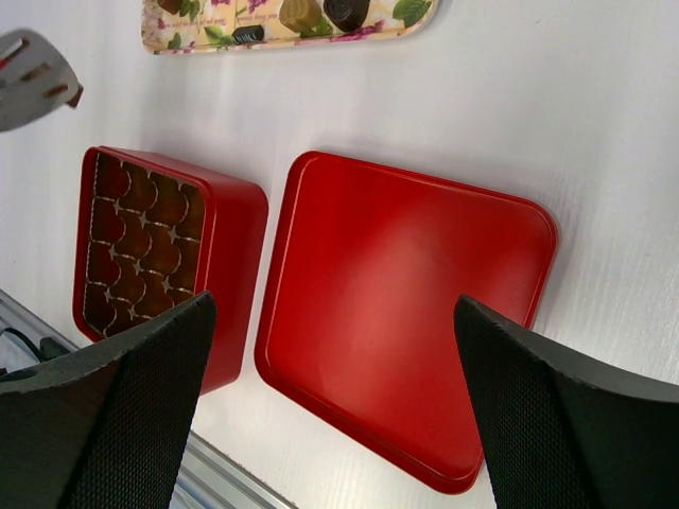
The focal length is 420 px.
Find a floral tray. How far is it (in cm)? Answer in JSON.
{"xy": [175, 25], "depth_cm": 37.6}
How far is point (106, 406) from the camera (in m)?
0.081
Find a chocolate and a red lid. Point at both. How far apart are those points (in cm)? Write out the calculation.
Chocolate: pixel (343, 18), depth ≈ 26.5 cm
Red lid: pixel (380, 246), depth ≈ 27.8 cm
Gap in the image plane ≈ 14.8 cm
Depth gap = 27.8 - 26.5 = 1.3 cm
Straight-line distance = √(gap in the image plane² + depth gap²) = √(14.8² + 1.3²) = 14.9 cm
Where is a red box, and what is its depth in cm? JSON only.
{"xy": [171, 228], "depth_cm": 33.4}
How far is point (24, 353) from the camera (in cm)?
61.6
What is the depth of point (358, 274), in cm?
28.9
